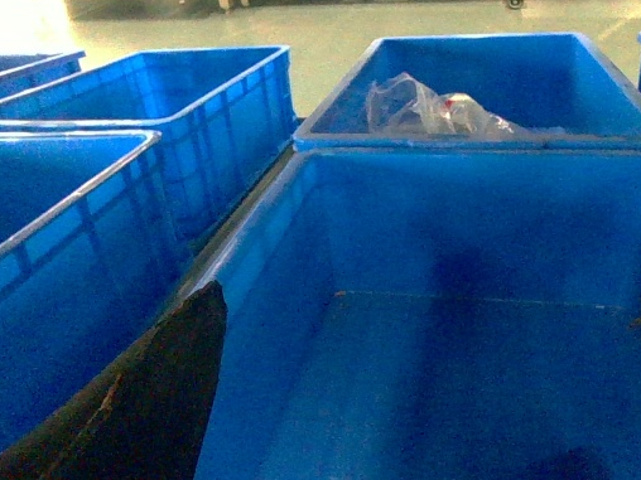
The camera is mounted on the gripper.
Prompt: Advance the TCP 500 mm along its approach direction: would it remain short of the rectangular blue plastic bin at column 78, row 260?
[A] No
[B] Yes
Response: A

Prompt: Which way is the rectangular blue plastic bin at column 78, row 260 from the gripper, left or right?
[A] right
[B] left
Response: B

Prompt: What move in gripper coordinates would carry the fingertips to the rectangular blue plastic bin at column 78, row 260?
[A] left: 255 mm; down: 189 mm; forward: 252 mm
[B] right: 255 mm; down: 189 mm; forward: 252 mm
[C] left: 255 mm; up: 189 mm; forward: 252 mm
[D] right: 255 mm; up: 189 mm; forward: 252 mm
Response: A

